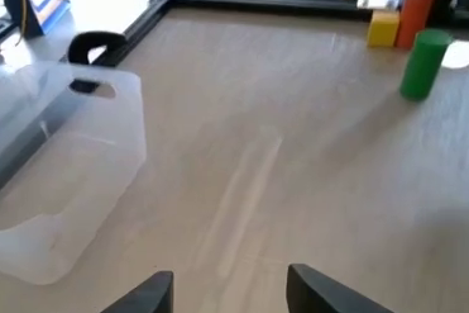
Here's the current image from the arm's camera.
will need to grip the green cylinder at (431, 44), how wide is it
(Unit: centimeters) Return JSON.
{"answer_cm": 3.2}
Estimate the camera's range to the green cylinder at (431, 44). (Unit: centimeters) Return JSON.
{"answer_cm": 39.2}
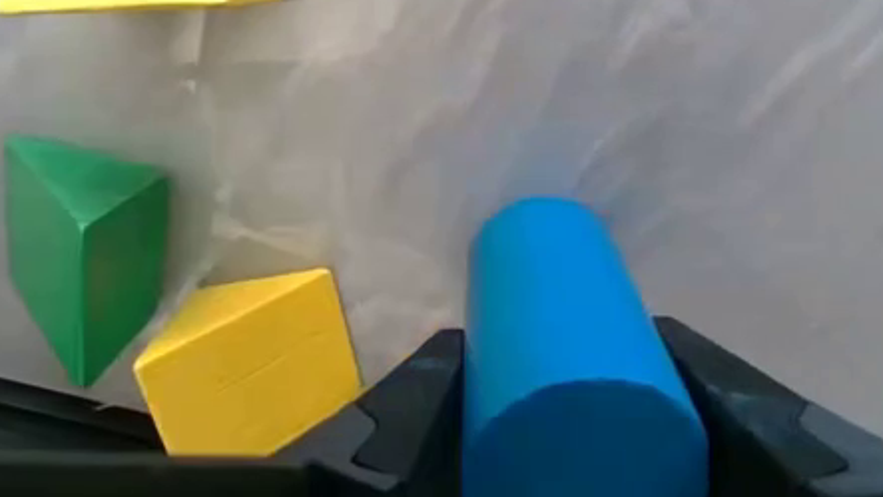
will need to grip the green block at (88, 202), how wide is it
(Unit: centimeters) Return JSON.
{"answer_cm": 2.8}
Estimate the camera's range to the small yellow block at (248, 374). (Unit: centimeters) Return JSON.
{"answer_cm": 11.9}
